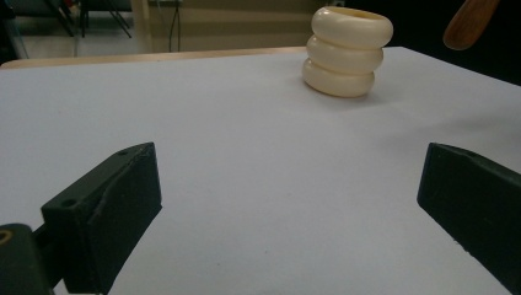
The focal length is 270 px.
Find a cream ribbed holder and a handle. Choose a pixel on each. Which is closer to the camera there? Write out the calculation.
Cream ribbed holder: at (352, 31), depth: about 31.6 cm
Handle: at (471, 20), depth: about 25.3 cm
Depths: 25.3 < 31.6
Closer: handle
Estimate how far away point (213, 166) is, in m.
0.22
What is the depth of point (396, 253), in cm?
17.2
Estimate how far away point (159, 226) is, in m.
0.17
